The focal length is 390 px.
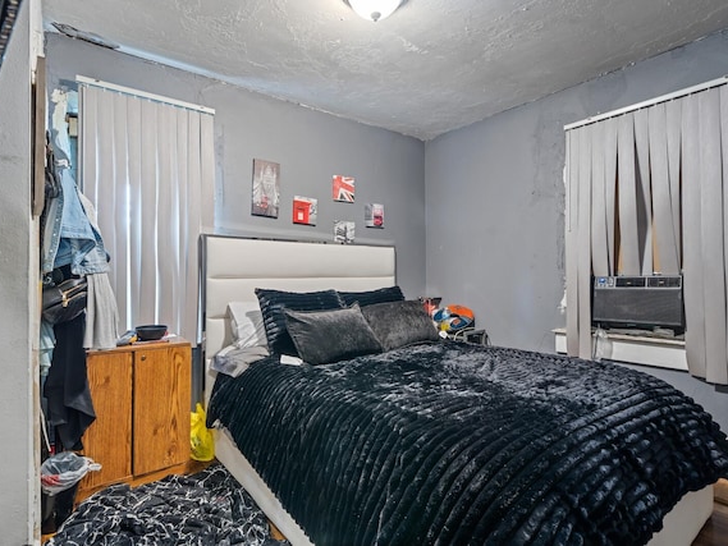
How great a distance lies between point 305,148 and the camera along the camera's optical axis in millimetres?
3200

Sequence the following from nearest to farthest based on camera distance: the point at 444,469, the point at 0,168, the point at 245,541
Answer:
the point at 0,168 → the point at 444,469 → the point at 245,541

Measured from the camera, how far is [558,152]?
3.06m

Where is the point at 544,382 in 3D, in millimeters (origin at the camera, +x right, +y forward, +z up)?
(750, 1648, -459)

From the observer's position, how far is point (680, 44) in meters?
2.45

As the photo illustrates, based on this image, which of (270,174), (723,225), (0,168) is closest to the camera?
(0,168)

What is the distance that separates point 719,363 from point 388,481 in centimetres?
226

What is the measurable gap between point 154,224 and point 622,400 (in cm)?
258

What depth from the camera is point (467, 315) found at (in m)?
3.57

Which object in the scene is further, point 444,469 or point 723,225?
point 723,225

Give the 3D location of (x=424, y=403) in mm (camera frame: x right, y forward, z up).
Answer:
(208, 1364, -456)

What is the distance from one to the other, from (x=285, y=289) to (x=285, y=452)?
4.80ft

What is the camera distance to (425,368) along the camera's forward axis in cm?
191

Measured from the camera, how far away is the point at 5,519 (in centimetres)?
77

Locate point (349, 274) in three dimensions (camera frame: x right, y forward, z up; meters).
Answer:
(-0.12, 3.25, -0.01)

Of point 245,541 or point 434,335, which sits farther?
point 434,335

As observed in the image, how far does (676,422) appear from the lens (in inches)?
57.7

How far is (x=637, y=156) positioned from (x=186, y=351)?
3.07m

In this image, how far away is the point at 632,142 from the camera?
262 cm

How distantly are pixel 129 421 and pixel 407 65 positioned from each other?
8.83 ft

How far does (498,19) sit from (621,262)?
174 centimetres

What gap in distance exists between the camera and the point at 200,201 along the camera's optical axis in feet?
8.51

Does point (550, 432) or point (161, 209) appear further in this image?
point (161, 209)
